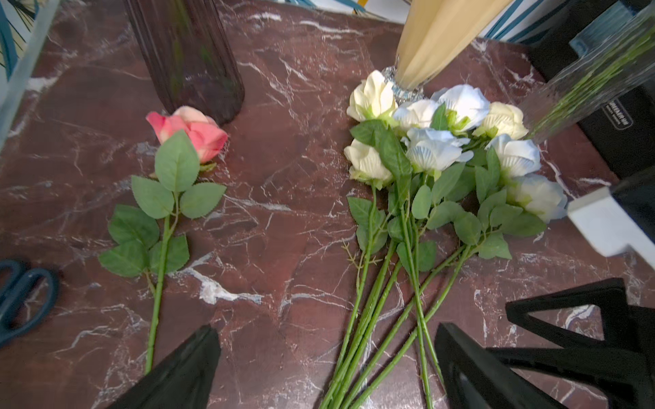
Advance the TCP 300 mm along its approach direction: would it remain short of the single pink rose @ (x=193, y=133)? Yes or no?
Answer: no
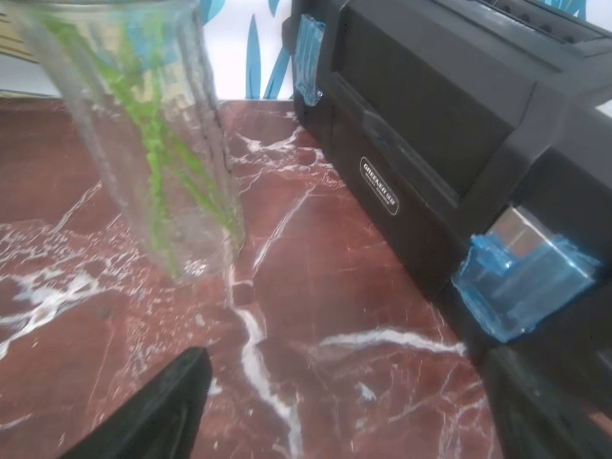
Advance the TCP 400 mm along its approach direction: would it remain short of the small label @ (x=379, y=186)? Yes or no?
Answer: no
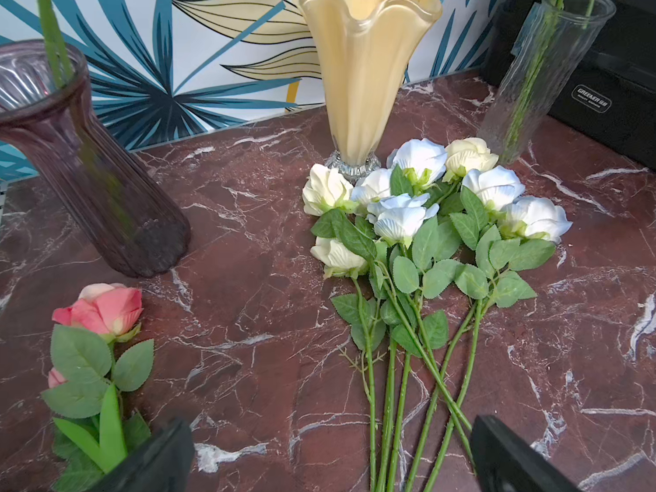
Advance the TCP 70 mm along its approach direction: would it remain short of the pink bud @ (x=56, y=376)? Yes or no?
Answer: yes
